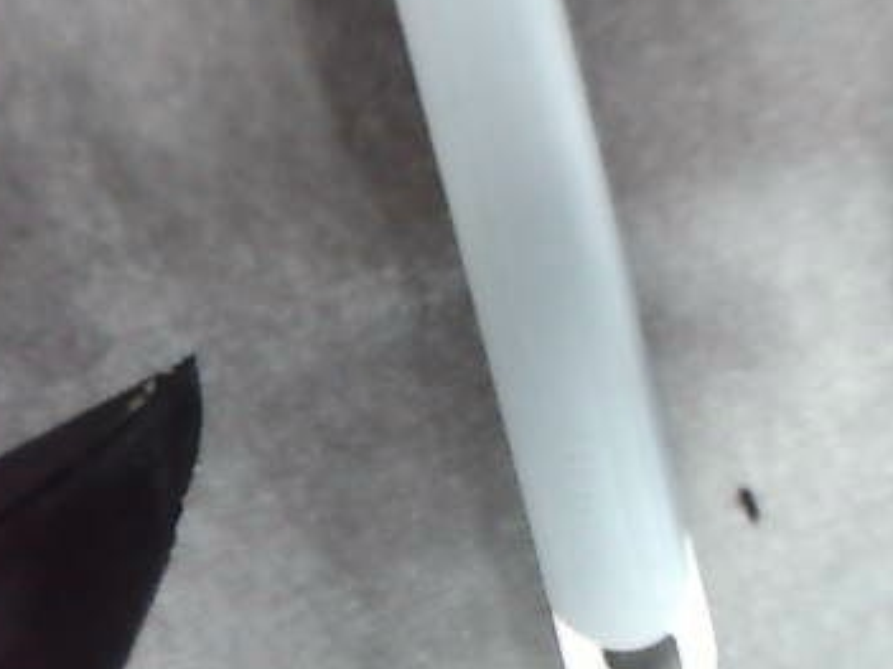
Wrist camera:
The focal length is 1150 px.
[request] Distance from the end of the fingers to the cup brush at (497, 136), please. Measure in cm. Roughly is fine. Spell it out.
[reply] Four centimetres
